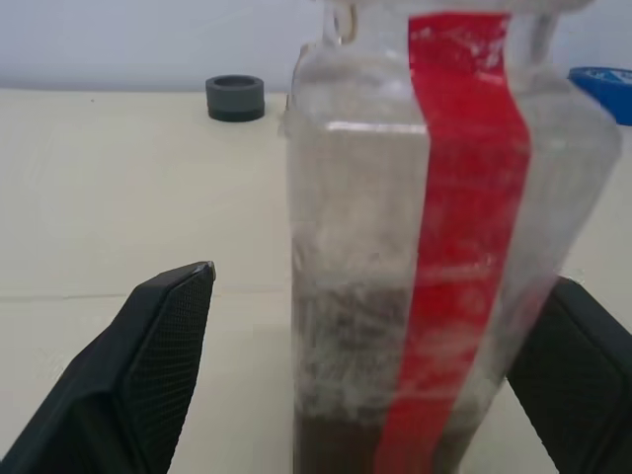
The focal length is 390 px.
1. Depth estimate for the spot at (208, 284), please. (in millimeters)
Approximately 97 mm.
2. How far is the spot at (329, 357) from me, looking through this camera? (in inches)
Around 2.9 in.
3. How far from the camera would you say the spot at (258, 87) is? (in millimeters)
That's 402 mm.
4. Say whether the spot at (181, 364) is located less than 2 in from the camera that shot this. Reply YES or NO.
NO.
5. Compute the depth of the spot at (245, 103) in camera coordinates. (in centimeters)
It's roughly 39.7 cm from the lens.
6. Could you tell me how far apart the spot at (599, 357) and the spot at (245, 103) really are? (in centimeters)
About 38.8 cm, straight-line.
